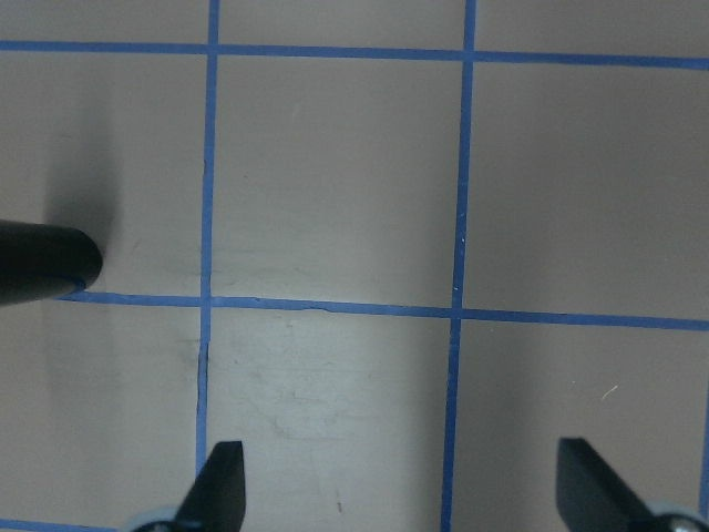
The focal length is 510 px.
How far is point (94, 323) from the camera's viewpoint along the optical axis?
50.3cm

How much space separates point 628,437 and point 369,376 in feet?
0.82

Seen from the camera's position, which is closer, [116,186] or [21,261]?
[21,261]

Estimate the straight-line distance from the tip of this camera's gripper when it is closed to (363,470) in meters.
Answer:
0.36

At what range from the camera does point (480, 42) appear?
0.47 metres

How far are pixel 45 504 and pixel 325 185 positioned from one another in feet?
1.40

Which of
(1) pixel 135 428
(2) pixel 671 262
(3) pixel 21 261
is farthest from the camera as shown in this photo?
(1) pixel 135 428

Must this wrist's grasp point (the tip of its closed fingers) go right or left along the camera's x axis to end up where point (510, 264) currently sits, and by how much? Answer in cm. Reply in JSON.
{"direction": "right", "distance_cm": 12.9}

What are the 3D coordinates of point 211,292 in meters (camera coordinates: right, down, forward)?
(-0.144, 0.026, 0.496)

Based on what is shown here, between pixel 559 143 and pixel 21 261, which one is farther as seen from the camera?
pixel 559 143

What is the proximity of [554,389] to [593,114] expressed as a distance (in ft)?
0.84

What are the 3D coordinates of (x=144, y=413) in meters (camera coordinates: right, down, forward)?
(-0.211, 0.147, 0.504)

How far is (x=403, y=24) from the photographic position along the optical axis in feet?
1.56

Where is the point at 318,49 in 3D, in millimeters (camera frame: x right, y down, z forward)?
(-38, -202, 480)

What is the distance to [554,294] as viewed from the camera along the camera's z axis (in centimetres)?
47.9

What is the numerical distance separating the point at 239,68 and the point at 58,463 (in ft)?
1.41

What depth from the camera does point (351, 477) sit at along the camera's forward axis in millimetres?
496

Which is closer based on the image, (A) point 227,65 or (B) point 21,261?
(B) point 21,261

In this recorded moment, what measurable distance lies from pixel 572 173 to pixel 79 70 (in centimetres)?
47.9

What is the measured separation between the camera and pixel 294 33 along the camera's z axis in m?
0.48

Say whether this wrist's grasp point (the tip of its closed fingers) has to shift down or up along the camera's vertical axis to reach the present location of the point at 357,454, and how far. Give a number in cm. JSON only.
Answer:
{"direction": "down", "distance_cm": 12.5}

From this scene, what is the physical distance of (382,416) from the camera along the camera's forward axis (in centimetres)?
49.2

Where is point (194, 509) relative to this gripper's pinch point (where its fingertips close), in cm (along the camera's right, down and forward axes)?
(-4.8, -0.5, -4.9)

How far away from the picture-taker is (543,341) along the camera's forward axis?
1.578 feet

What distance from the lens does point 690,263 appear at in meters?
0.47

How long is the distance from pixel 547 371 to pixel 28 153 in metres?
0.54

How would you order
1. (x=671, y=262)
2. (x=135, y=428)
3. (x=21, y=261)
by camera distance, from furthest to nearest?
(x=135, y=428)
(x=671, y=262)
(x=21, y=261)
